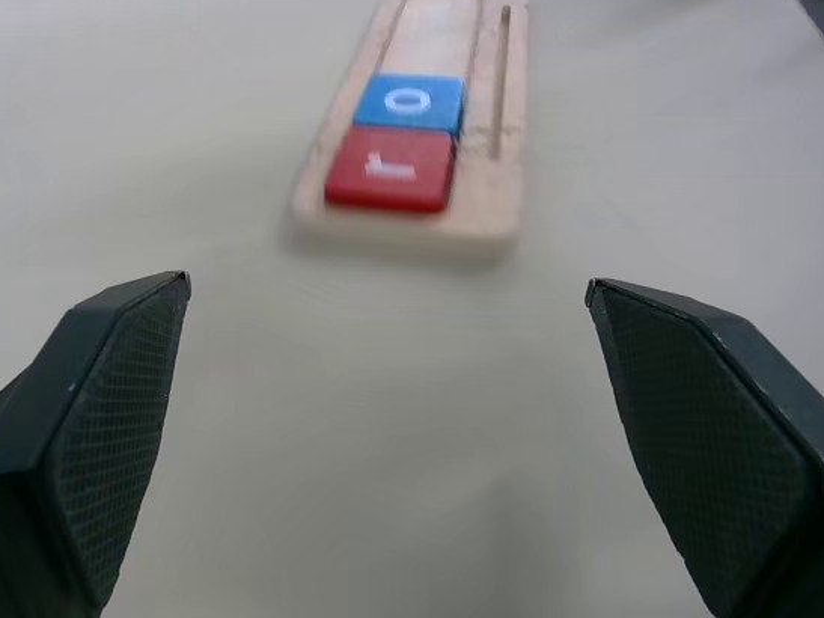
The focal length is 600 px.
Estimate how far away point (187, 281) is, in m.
0.11
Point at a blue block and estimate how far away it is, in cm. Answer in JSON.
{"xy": [396, 101], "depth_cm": 16.9}
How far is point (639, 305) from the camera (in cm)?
8.6
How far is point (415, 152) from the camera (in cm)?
15.1
